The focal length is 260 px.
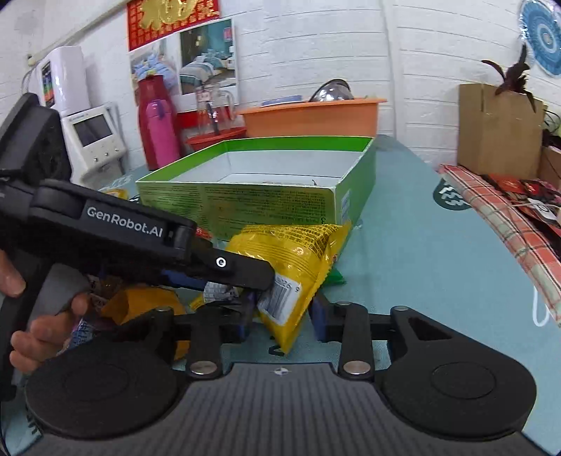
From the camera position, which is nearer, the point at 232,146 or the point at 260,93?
the point at 232,146

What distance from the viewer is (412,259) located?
20.8 centimetres

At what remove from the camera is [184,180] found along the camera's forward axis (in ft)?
1.283

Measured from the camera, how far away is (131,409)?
3.8 centimetres

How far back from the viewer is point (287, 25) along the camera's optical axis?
57.2 cm

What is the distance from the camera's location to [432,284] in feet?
0.578

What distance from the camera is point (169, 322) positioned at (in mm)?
78

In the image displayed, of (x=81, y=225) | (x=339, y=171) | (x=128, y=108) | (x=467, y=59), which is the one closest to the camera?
(x=81, y=225)

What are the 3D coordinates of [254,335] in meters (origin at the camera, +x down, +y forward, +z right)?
(0.072, 0.166, -0.019)

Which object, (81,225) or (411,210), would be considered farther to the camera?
(411,210)

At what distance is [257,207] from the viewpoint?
0.231 m

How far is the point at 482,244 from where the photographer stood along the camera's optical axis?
0.203 m

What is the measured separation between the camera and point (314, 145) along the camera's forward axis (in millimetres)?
389

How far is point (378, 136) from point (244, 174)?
1.400ft

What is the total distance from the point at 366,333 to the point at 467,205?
0.296m

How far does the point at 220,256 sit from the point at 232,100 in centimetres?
66.2

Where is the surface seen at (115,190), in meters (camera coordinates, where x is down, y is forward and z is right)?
(-0.069, 0.398, -0.302)

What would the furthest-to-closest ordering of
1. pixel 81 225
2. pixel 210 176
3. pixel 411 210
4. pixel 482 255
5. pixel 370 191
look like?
1. pixel 210 176
2. pixel 370 191
3. pixel 411 210
4. pixel 482 255
5. pixel 81 225

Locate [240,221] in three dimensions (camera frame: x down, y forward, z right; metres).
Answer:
(-0.007, 0.251, -0.041)

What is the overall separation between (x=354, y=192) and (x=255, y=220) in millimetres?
99

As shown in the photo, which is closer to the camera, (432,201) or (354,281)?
(354,281)

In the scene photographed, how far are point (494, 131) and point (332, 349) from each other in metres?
0.690

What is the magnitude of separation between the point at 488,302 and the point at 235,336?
0.592 ft
